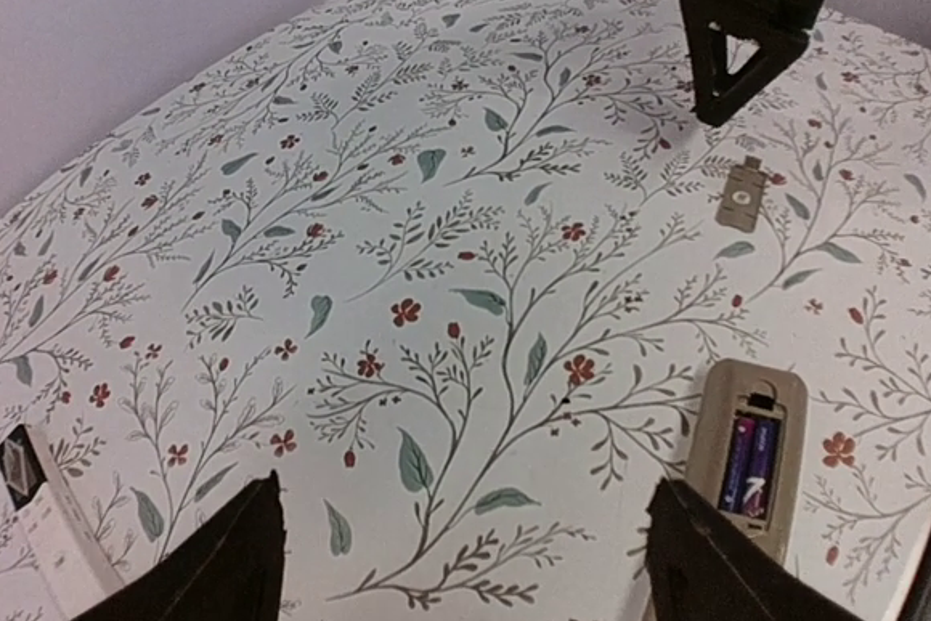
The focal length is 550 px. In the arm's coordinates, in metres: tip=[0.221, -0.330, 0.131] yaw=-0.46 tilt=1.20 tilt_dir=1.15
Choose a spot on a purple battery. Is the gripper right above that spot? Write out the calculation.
Purple battery: at (731, 498)
Going straight down, the gripper lands at: (506, 585)
Offset right in the picture ≈ 0.089 m
Offset up in the picture ≈ 0.021 m
Picture right, in the arm's axes = (cos(yaw), sin(yaw)) = (cos(-0.46), sin(-0.46)) = (0.896, -0.444)
Picture up, in the arm's axes = (-sin(yaw), cos(yaw)) = (0.444, 0.896)
Move = offset right × picture right + offset up × picture up = 0.089 × (0.896, -0.444) + 0.021 × (0.444, 0.896) = (0.089, -0.021) m
New position = tip + move = (0.221, -0.330) + (0.089, -0.021) = (0.310, -0.351) m
Length of the move = √(0.089² + (-0.021)²) = 0.091 m
Lined up (within 0.02 m)? 0.091 ≥ 0.02, so no
